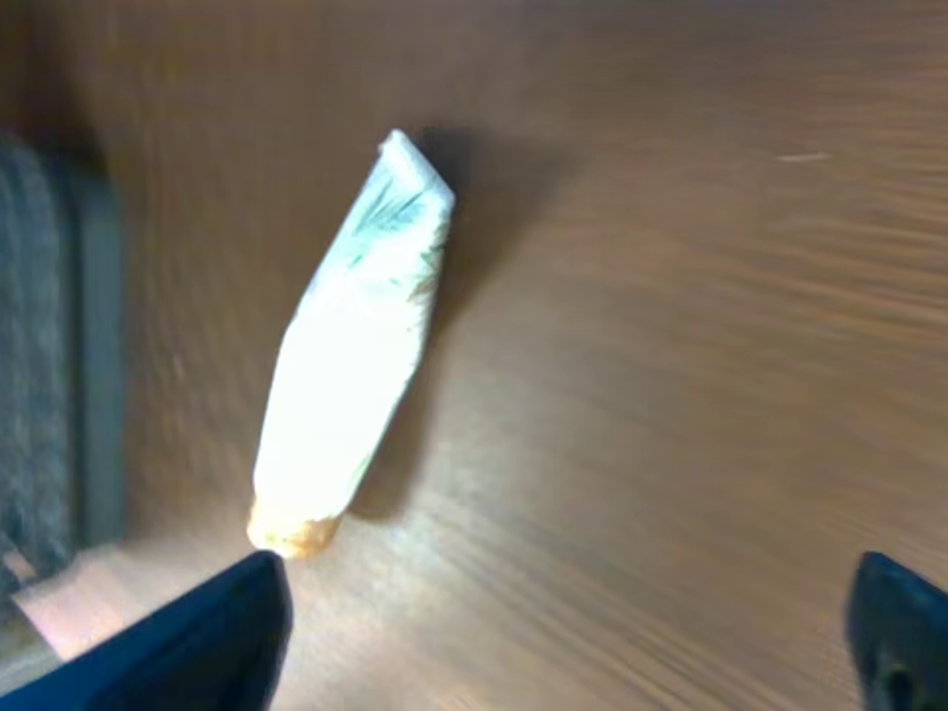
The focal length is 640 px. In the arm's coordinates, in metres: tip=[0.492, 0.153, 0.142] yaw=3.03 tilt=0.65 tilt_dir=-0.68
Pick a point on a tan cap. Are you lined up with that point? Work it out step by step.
Tan cap: pixel (291, 536)
Going straight down, the gripper lands at: (796, 419)
Error right in the picture ≈ -0.238 m
Error up in the picture ≈ -0.083 m
Picture right, in the arm's axes = (cos(yaw), sin(yaw)) = (cos(3.03), sin(3.03)) = (-0.994, 0.111)
Picture up, in the arm's axes = (-sin(yaw), cos(yaw)) = (-0.111, -0.994)
Move = error right * picture right + error up * picture up = -0.238 * (-0.994, 0.111) + (-0.083) * (-0.111, -0.994) = (0.246, 0.056) m
New position = tip + move = (0.492, 0.153) + (0.246, 0.056) = (0.738, 0.209) m
Distance to move = sqrt(0.246^2 + 0.056^2) = 0.252 m
Lined up (within 0.02 m)? 0.252 >= 0.02, so no
